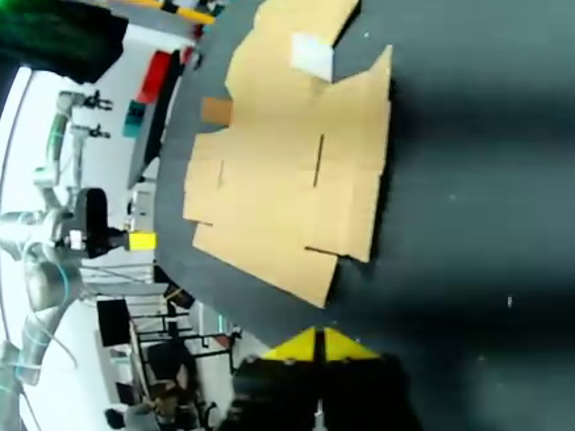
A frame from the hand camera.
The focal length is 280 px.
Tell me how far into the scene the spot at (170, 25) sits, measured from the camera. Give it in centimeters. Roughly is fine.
approximately 264 centimeters

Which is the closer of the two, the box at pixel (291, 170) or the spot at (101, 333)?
the box at pixel (291, 170)

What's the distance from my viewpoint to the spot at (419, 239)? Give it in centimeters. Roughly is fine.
approximately 15 centimeters

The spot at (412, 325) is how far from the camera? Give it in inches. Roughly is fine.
approximately 6 inches

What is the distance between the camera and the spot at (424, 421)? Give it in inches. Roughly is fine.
approximately 5 inches

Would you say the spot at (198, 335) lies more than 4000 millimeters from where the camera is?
no

